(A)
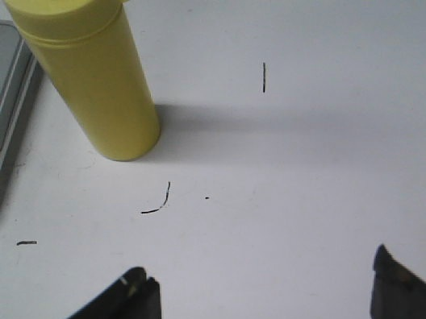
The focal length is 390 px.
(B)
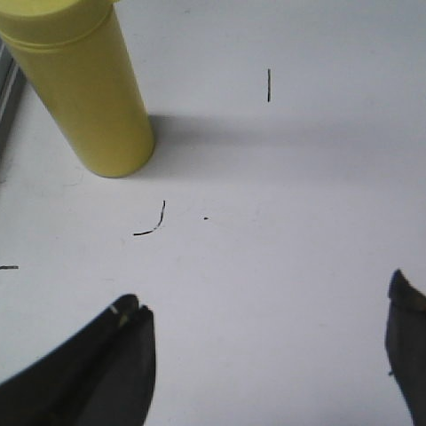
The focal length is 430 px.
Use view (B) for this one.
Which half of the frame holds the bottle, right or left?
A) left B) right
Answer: A) left
